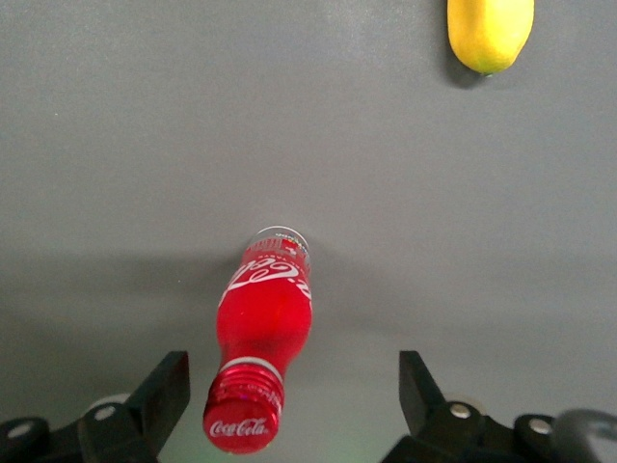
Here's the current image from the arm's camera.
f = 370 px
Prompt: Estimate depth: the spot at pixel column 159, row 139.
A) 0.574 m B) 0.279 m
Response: B

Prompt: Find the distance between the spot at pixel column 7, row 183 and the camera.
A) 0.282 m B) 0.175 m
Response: A

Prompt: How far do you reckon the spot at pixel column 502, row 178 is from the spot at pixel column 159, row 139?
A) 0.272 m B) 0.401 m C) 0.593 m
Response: A

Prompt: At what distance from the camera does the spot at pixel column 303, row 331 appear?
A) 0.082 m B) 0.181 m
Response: B

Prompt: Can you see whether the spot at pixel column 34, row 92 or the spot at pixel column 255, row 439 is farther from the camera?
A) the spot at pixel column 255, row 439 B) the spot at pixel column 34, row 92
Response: B

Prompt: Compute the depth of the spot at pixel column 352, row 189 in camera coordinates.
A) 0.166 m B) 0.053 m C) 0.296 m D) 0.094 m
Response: C

